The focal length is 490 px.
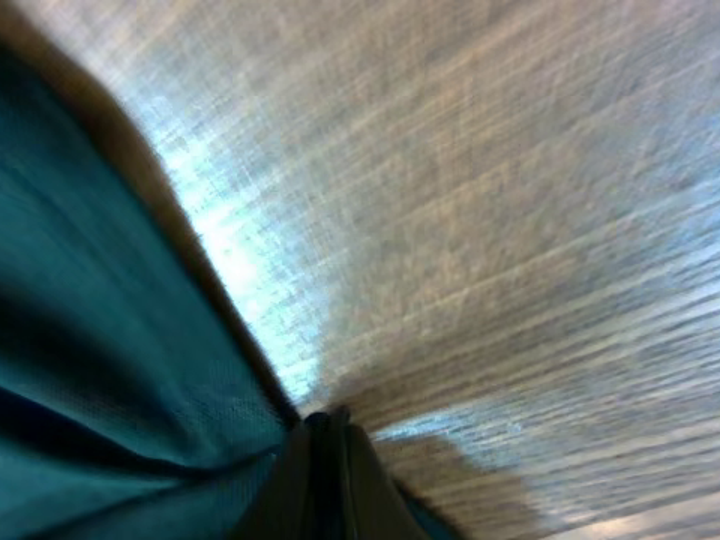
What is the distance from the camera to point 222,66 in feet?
0.27

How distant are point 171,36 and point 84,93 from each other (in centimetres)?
2.1

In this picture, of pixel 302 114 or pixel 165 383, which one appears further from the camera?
pixel 165 383

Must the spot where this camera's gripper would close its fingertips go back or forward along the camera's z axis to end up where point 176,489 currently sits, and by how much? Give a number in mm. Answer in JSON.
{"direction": "forward", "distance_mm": 21}

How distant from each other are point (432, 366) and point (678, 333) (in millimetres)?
40

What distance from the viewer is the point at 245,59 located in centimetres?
8.0

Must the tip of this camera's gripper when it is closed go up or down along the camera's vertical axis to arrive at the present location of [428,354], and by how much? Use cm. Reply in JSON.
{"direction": "up", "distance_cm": 1.9}

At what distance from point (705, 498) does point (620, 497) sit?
0.045 feet

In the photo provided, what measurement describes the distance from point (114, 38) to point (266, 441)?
0.279 ft

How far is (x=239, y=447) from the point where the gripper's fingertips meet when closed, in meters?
0.02

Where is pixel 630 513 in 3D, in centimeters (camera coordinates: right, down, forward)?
(5.2, 4.7, 9.7)

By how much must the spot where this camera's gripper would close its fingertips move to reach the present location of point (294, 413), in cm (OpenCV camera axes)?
(-0.7, -0.4, 0.8)

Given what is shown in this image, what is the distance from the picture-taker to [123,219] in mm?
92

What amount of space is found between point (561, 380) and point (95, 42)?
103mm

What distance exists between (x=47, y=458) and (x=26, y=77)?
90 millimetres

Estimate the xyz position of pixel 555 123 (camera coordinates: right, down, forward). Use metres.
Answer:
(0.029, -0.022, 0.075)

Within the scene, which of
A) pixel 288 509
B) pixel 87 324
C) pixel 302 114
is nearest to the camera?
pixel 288 509

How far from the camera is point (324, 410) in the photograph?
0.10 m

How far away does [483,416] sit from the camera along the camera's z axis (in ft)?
0.31

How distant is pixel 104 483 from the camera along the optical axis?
0.382 ft

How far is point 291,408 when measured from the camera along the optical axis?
0.10m

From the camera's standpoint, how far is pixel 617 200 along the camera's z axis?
7.8 cm

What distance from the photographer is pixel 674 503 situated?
9.4 centimetres

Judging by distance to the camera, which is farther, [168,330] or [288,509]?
[168,330]

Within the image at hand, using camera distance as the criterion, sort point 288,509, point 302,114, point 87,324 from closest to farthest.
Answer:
point 288,509 < point 302,114 < point 87,324

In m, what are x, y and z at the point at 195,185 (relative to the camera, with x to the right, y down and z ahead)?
(-0.031, -0.016, 0.089)

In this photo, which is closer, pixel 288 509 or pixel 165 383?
pixel 288 509
